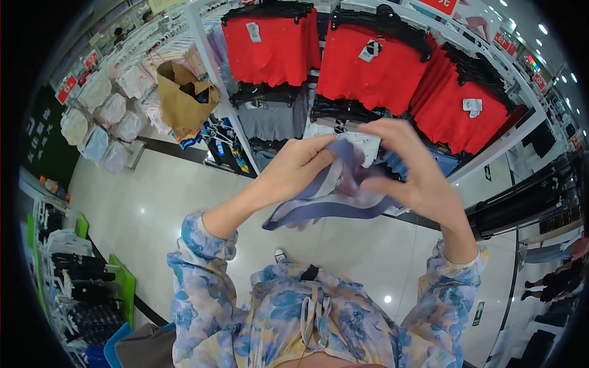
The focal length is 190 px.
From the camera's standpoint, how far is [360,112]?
705mm

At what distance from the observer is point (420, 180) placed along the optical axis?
175 mm

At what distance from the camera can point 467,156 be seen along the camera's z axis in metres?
0.615

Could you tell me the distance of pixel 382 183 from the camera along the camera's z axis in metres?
0.208

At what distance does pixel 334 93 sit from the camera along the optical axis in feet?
1.900

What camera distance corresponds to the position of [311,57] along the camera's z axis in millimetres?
555

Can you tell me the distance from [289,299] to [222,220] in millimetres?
152

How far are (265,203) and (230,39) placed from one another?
63.8 centimetres

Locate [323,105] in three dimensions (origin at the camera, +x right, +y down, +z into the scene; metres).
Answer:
(0.062, -0.354, 0.692)

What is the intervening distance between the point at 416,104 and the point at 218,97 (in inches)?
29.41

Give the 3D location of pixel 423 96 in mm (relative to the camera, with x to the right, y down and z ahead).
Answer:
(395, -333, 493)

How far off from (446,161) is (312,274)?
0.748 meters

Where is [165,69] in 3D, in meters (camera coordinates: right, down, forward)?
(-0.544, -0.478, 0.441)

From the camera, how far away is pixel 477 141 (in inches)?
18.93

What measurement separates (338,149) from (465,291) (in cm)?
32.5

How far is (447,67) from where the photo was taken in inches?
13.68

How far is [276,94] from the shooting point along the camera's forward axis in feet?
2.238
